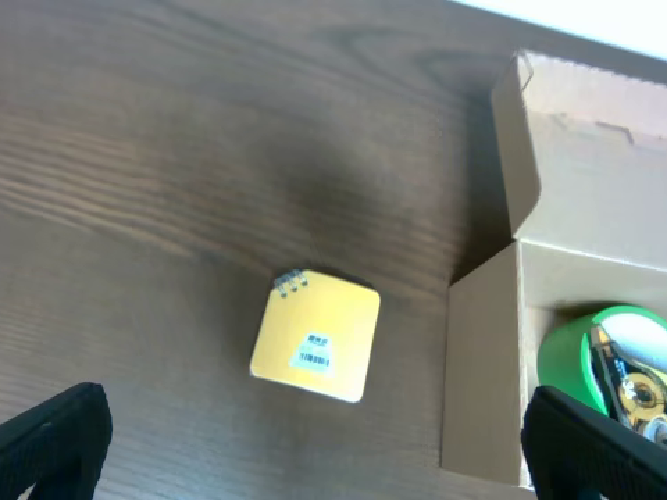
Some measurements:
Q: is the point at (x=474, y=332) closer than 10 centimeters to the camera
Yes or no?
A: No.
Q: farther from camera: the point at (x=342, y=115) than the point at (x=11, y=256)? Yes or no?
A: Yes.
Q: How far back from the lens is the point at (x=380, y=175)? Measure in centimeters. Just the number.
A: 39.0
